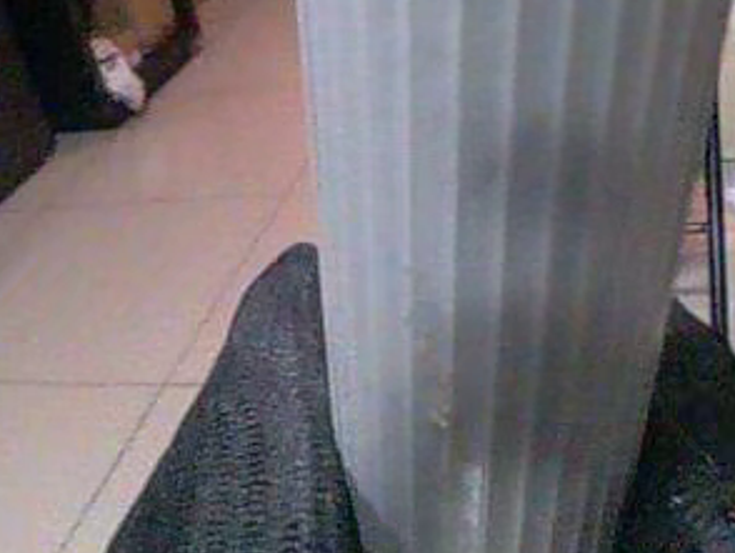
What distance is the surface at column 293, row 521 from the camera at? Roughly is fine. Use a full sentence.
The surface at column 293, row 521 appears at a camera distance of 7 cm.

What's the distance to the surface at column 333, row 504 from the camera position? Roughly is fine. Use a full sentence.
The surface at column 333, row 504 appears at a camera distance of 7 cm.

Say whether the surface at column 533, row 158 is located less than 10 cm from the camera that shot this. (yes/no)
Yes.

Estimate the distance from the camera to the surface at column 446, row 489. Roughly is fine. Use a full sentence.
The distance from the camera to the surface at column 446, row 489 is 6 cm.

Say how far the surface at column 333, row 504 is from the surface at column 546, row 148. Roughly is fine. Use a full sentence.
In the real scene, the surface at column 333, row 504 and the surface at column 546, row 148 are separated by 3 cm, point to point.

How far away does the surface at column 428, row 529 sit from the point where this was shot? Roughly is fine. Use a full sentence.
The estimated depth of the surface at column 428, row 529 from the camera is 7 cm.

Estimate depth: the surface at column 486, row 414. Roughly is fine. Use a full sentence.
The surface at column 486, row 414 sits 6 cm from the camera.

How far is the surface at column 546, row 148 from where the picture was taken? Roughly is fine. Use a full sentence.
Measured from the camera, the surface at column 546, row 148 is 6 cm away.

